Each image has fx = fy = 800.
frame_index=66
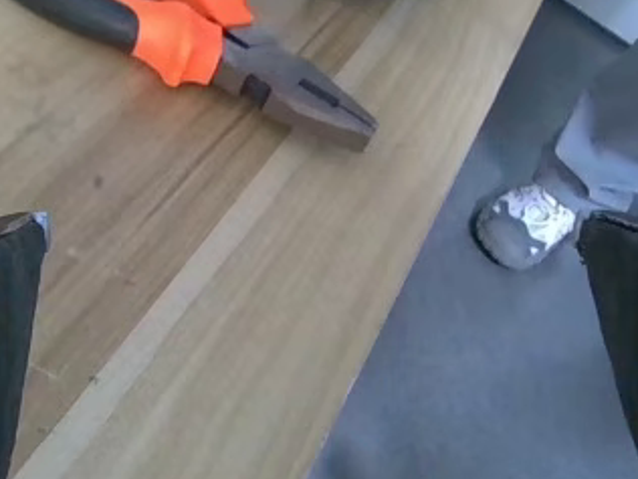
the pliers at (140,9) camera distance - 0.229 m
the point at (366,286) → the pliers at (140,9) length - 0.105 m
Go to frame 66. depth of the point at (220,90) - 0.250 m
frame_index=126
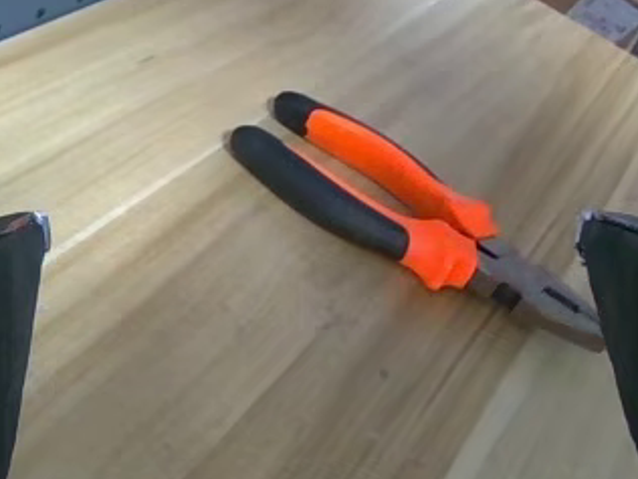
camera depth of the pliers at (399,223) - 0.294 m
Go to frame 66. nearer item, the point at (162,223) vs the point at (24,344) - the point at (24,344)
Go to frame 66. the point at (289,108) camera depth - 0.237 m
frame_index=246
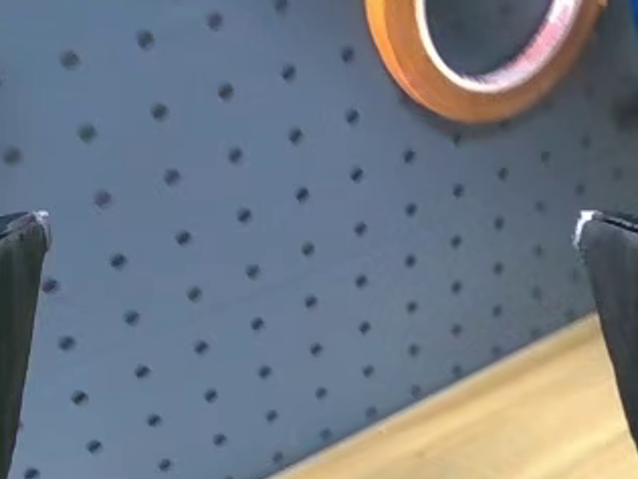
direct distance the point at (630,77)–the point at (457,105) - 0.107 m
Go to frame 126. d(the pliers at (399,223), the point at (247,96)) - 0.096 m
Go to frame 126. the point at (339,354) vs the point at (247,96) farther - the point at (247,96)
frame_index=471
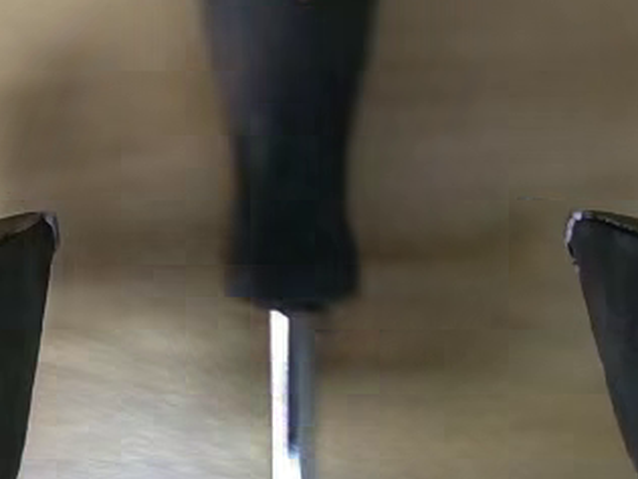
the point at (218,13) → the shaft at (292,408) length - 0.060 m
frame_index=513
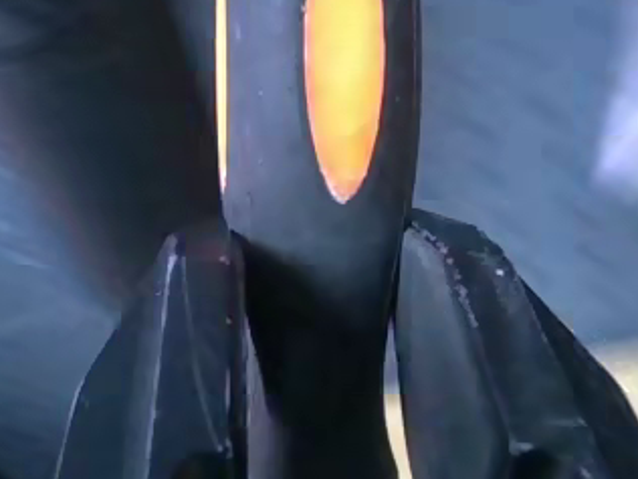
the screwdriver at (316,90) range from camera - 0.087 m
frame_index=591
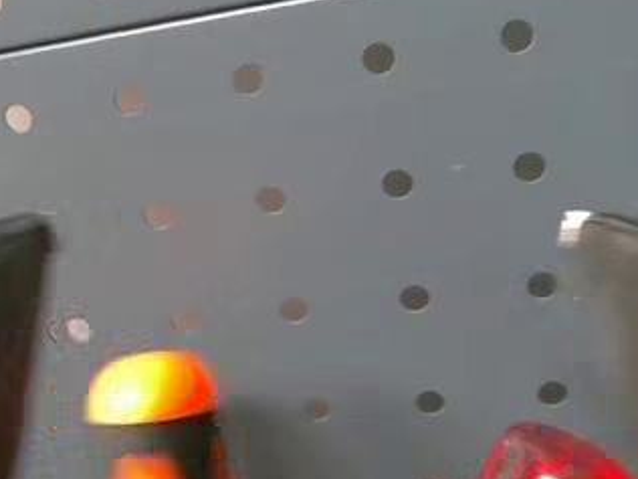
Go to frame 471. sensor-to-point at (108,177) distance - 0.121 m
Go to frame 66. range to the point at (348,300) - 0.226 m
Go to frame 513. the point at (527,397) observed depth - 0.071 m
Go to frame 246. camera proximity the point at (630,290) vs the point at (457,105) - the point at (630,290)
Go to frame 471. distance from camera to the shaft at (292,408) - 0.124 m
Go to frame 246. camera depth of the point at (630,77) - 0.364 m
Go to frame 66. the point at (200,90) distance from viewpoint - 0.246 m
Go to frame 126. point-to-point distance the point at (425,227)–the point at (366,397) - 0.068 m
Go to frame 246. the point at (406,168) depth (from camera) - 0.321 m
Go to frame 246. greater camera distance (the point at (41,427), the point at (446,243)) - the point at (446,243)
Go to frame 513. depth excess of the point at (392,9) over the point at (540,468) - 0.021 m
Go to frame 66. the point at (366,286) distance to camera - 0.231 m
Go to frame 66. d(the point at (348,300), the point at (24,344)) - 0.135 m
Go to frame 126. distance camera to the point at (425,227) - 0.294 m
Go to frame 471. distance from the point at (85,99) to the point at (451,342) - 0.067 m
